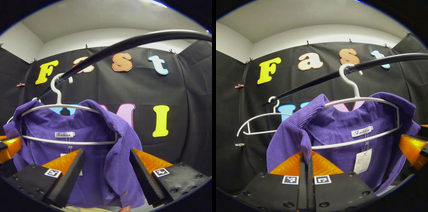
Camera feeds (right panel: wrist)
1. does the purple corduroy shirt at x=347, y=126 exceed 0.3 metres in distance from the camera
no
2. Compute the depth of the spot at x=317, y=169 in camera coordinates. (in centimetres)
8.2 centimetres
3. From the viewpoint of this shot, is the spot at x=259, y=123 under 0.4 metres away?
no
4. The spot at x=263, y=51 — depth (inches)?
49.0 inches
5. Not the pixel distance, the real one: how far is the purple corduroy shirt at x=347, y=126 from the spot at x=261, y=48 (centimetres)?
213.0 centimetres
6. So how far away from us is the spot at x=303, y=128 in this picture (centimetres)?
13.9 centimetres
